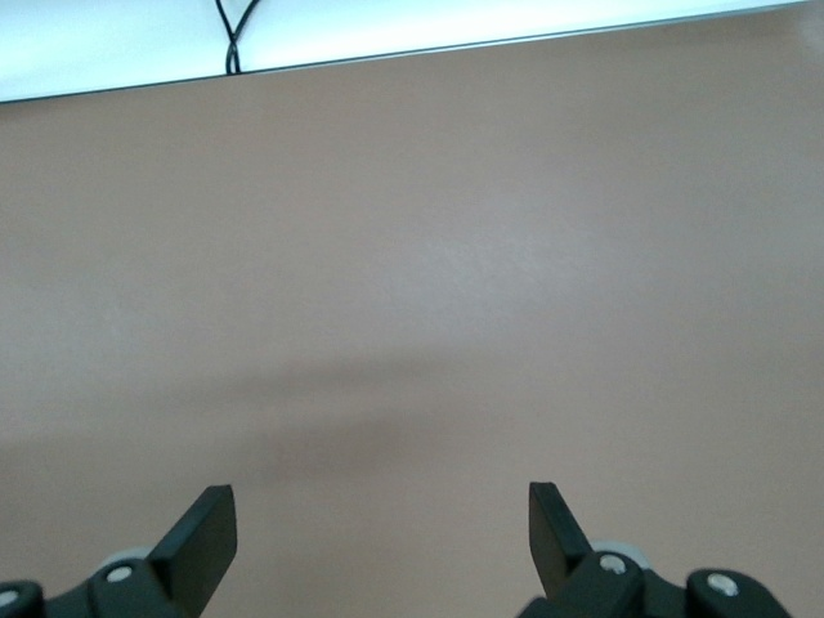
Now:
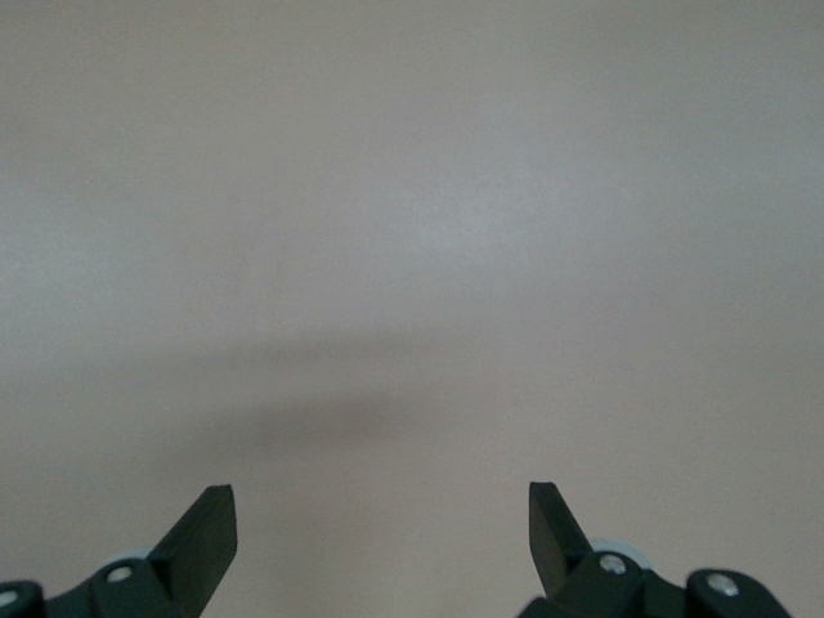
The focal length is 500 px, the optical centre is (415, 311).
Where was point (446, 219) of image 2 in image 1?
[452, 314]
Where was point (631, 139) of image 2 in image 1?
[635, 225]
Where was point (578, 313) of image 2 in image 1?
[593, 403]
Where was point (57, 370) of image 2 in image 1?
[65, 480]
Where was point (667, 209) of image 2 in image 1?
[677, 293]
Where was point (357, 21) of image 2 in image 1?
[355, 126]
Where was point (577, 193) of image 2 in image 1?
[584, 282]
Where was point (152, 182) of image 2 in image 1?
[160, 289]
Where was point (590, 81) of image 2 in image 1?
[589, 171]
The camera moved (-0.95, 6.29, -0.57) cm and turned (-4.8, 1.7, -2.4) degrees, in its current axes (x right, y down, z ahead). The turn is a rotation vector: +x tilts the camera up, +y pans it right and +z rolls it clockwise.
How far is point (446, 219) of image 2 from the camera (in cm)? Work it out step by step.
In image 1: (452, 314)
Lens distortion: small
Corrected for the turn = (452, 314) rotated by (4.8, -1.7, 2.4) degrees = (438, 273)
Disparity in y = 273 - 219 = 54 px
Pixels from centre = 273 - 311 = -38 px
Depth = (focal length * move down - pixels from centre * move ahead) / disparity = (500 * 6.29 - (-38) * (-0.57)) / 54 = (3145 - 21.66) / 54 = 3123.34 / 54 = 57.8 cm
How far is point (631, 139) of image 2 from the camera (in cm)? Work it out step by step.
In image 1: (635, 225)
Lens distortion: small
Corrected for the turn = (635, 225) rotated by (4.8, -1.7, 2.4) degrees = (625, 192)
Disparity in y = 192 - 139 = 53 px
Pixels from centre = 192 - 311 = -119 px
Depth = (focal length * move down - pixels from centre * move ahead) / disparity = (500 * 6.29 - (-119) * (-0.57)) / 53 = (3145 - 67.83) / 53 = 3077.17 / 53 = 58.1 cm
